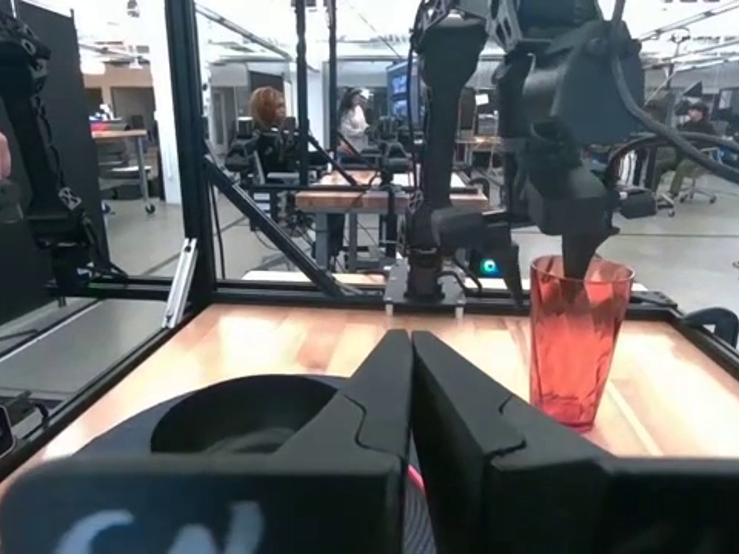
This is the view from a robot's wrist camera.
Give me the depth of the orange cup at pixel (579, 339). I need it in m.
Approx. 0.481 m.
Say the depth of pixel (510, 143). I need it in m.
Approx. 0.454 m.
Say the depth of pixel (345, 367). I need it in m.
Approx. 0.638 m.
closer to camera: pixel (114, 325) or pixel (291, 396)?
Pixel (291, 396).
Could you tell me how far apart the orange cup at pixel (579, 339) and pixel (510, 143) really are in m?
Approx. 0.199 m.
